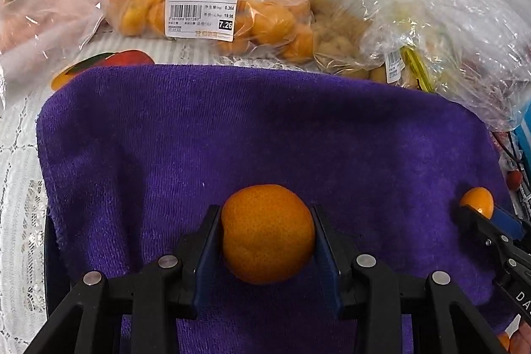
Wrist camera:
To shift a zoomed-in viewing window from the large orange at pixel 269,227 over to the smaller orange at pixel 479,199, would the window move left or right?
Answer: Right
If my eyes are on the large orange at pixel 269,227 and I'm where the camera is, should I glance left or right to spot the smaller orange at pixel 479,199?
Answer: Right
Moving the purple towel at pixel 138,147 the least distance sideways to touch a side border, which border, right or left, would it touch?
Answer: Left
